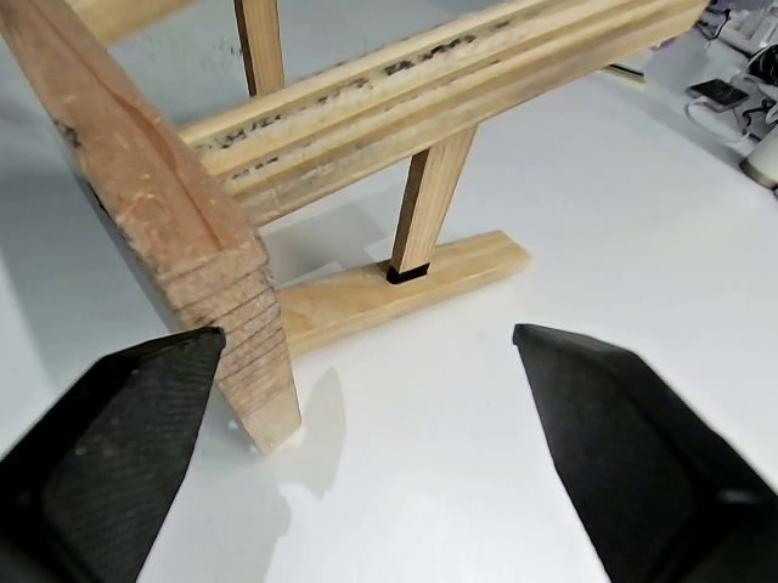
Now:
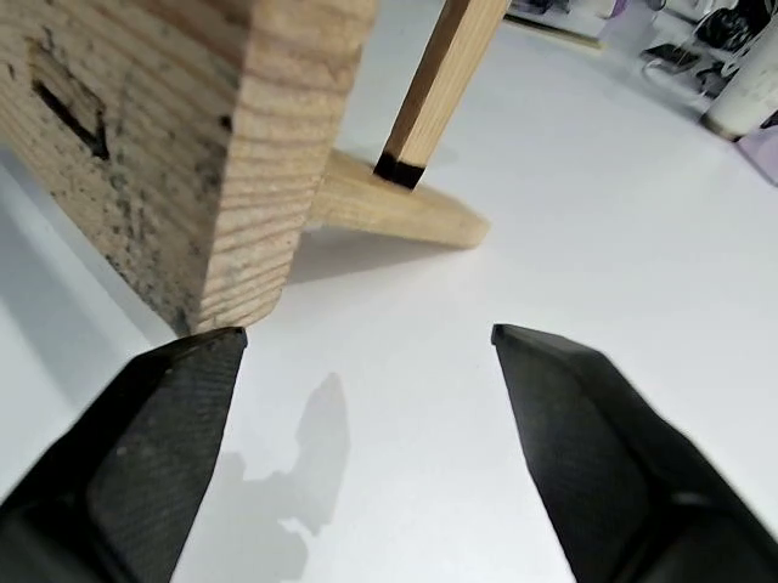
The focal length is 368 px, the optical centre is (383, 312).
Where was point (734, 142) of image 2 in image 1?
[772, 190]
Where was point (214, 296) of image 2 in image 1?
moved
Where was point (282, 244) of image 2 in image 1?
moved
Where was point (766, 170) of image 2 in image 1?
out of view
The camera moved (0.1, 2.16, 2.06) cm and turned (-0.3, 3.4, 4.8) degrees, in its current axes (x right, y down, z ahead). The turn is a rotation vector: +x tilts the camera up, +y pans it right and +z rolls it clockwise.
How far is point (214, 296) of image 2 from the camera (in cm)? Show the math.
Match in image 1: it moved, so can't triangulate
Depth ≈ 9.6 cm
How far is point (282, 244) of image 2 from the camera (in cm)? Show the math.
Match in image 1: it moved, so can't triangulate
Depth ≈ 10.1 cm
